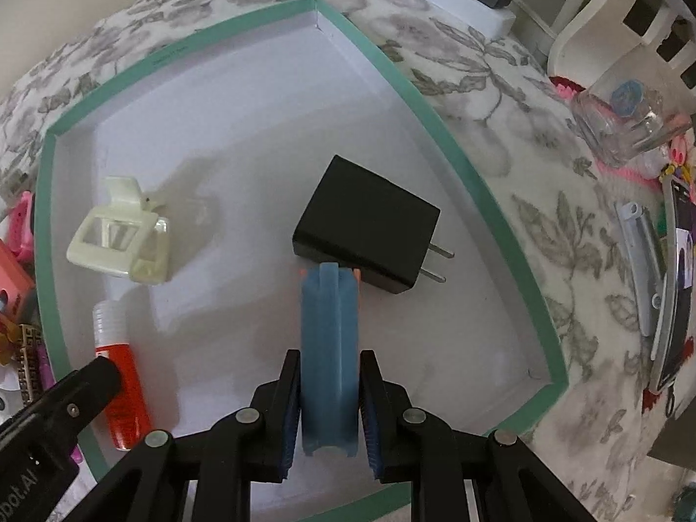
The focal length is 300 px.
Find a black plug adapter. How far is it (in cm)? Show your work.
Location: (366, 223)
Edge pixels: (309, 201), (425, 257)
Span in pixels = sqrt((425 - 309)^2 + (257 - 201)^2) = 129 px
Physical span ≈ 5.0 cm
Depth = focal length * physical span / span in pixels = 300 * 5.0 / 129 = 11.6 cm
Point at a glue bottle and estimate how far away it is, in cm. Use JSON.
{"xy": [123, 376], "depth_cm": 11.4}
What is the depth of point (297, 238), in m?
0.116
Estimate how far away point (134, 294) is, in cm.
13.9
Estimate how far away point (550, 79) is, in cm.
17.6
